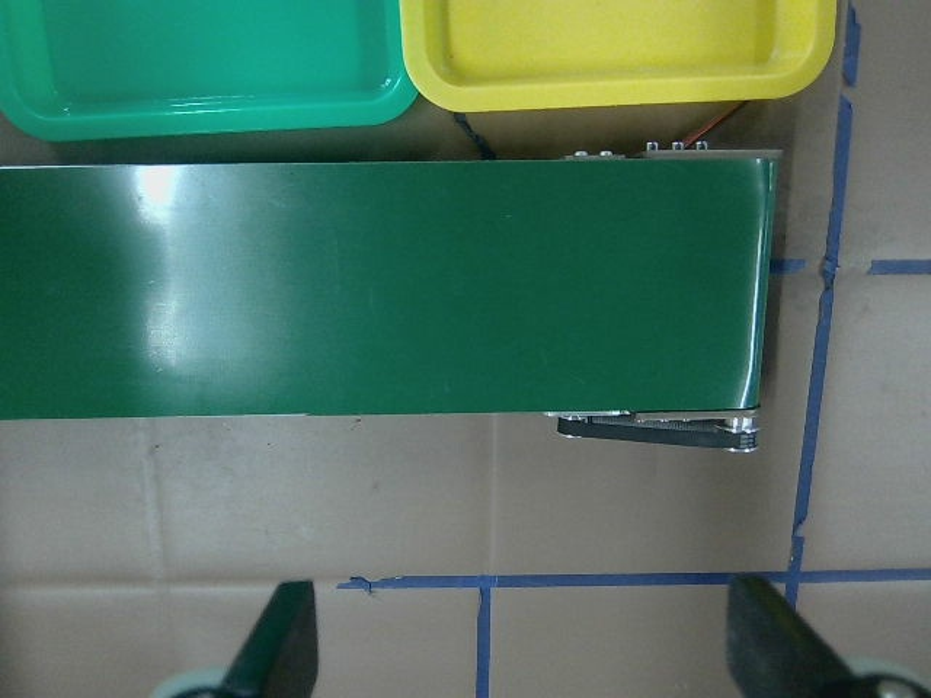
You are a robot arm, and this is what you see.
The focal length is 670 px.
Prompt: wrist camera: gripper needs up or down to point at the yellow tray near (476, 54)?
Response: up

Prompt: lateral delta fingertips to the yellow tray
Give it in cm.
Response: left: 0.8

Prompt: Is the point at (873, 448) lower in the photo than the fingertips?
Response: no

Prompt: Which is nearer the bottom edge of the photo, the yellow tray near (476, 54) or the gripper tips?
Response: the gripper tips

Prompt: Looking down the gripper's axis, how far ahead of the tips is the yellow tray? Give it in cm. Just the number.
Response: 28.9

